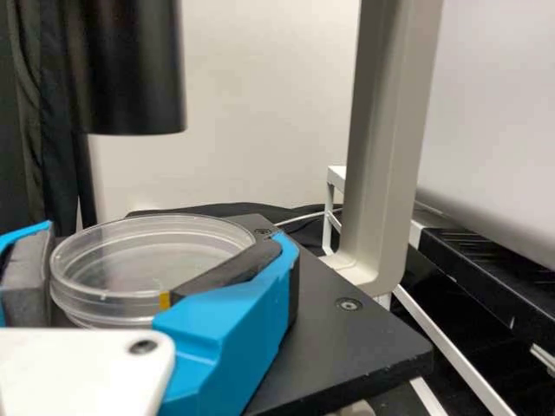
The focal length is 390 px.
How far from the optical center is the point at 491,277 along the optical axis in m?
0.271

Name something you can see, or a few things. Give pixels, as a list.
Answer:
- petri dish (143, 252)

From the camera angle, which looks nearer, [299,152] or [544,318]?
[544,318]

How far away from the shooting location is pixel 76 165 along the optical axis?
0.870m

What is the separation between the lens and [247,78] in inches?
37.42

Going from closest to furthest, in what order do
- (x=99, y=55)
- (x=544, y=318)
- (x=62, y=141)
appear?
(x=99, y=55) < (x=544, y=318) < (x=62, y=141)

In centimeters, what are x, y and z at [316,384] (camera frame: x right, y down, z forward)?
(1.4, 5.9, 12.9)

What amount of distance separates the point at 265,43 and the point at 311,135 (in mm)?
252

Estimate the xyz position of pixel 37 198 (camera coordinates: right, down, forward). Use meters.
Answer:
(-0.507, -0.013, 0.840)

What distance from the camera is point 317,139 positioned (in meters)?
1.035

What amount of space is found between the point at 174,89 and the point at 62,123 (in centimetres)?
80.9

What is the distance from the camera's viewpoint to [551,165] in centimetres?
25.8

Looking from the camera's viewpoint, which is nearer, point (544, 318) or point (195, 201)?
point (544, 318)

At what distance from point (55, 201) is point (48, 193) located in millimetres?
23

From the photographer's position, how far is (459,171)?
0.355 meters

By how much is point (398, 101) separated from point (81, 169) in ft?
2.750

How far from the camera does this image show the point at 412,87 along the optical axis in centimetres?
19.6

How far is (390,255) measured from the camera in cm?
22.5
